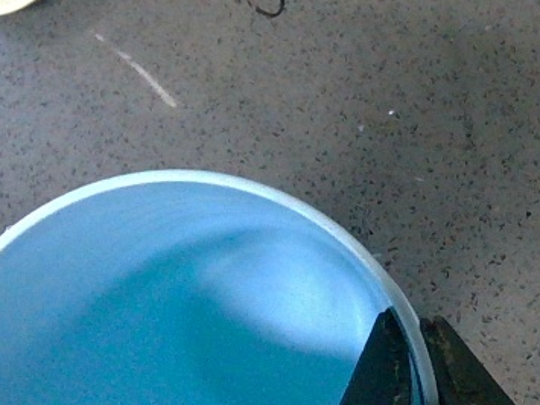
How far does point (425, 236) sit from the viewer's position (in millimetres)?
241

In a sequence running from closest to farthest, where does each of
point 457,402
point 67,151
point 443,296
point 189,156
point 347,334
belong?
point 457,402
point 347,334
point 443,296
point 189,156
point 67,151

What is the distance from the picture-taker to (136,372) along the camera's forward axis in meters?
0.143

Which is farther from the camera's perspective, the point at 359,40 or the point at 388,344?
the point at 359,40

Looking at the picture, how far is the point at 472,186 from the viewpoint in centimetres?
23.7

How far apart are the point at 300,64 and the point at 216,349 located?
0.160 metres

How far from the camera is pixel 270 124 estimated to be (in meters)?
0.279

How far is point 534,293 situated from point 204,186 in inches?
6.83

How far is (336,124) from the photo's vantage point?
267 millimetres

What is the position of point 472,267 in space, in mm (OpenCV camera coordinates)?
(79, 25, 231)

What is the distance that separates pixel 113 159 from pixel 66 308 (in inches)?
7.72

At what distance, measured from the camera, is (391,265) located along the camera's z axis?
24.4cm

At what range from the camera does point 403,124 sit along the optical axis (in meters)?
0.254

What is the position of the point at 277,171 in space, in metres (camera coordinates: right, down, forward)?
(0.004, -0.014, 0.273)

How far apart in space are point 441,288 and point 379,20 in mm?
123

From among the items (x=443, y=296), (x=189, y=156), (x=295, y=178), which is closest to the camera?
(x=443, y=296)

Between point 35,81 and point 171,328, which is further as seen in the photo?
point 35,81

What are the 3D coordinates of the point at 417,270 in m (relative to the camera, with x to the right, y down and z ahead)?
(0.059, 0.027, 0.239)

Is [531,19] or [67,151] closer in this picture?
[531,19]

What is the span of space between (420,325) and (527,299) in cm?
15.1

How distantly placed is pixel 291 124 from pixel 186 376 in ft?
0.481

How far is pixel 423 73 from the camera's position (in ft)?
0.838

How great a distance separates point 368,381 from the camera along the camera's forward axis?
79 millimetres
